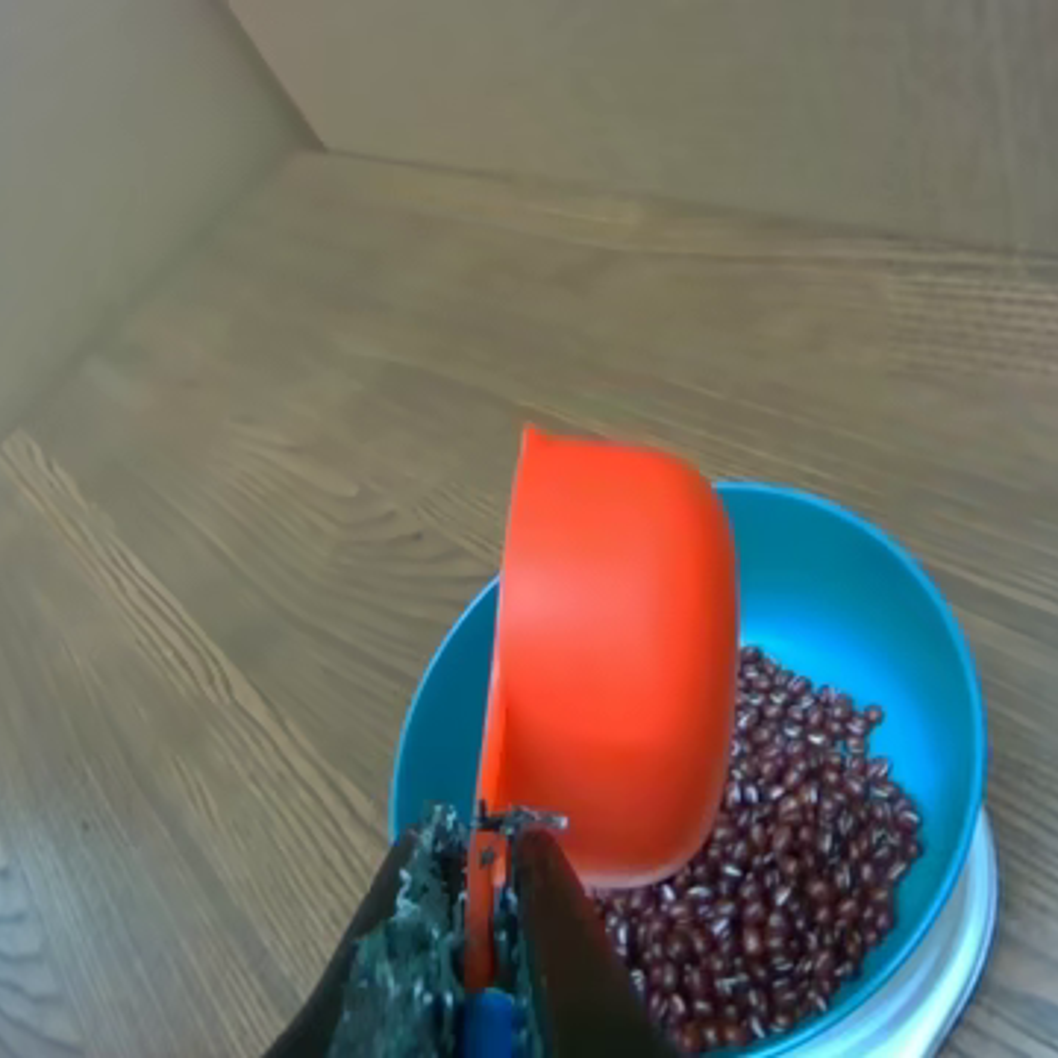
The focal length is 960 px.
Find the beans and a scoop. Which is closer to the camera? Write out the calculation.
Beans: pixel (792, 824), depth: about 27.7 cm
Scoop: pixel (606, 662), depth: about 11.9 cm
Compare the depths: 11.9 < 27.7
Closer to the camera: scoop
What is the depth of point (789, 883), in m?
0.266
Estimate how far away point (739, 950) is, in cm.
26.1
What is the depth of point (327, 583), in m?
0.526
